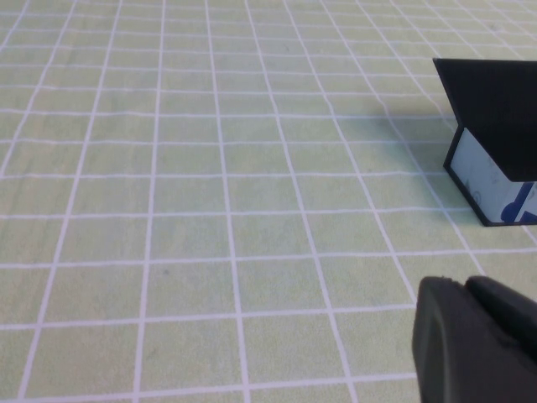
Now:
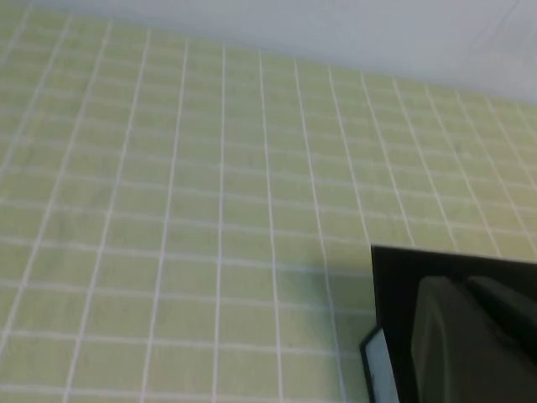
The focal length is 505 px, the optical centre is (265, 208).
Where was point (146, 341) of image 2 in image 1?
[220, 175]
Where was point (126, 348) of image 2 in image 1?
[201, 180]
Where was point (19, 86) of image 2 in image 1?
[50, 14]
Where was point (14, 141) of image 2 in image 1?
[54, 49]
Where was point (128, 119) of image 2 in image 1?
[160, 29]
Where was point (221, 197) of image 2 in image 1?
[266, 74]
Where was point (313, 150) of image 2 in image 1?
[348, 37]
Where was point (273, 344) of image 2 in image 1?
[352, 171]
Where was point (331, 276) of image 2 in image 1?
[395, 120]
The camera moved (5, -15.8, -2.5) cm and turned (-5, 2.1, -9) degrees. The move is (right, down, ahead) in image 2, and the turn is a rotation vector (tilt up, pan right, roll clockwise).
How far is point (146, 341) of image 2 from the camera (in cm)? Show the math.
Match in image 1: (220, 175)
Lens distortion: small
With the camera's turn undone = (220, 175) rotated by (5, -2.1, 9) degrees = (210, 122)
Disparity in y = 122 − 341 = -219 px
Pixels from centre = 122 − 208 = -86 px
Depth = (focal length × move down − pixels from centre × move ahead) / disparity = (505 × (-15.8) − (-86) × (-2.5)) / (-219) = (-7979 − 215) / (-219) = -8194 / (-219) = 37.4 cm
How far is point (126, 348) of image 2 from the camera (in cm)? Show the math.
Match in image 1: (201, 180)
Lens distortion: small
With the camera's turn undone = (201, 180) rotated by (5, -2.1, 9) degrees = (190, 124)
Disparity in y = 124 − 348 = -224 px
Pixels from centre = 124 − 208 = -84 px
Depth = (focal length × move down − pixels from centre × move ahead) / disparity = (505 × (-15.8) − (-84) × (-2.5)) / (-224) = (-7979 − 210) / (-224) = -8189 / (-224) = 36.6 cm
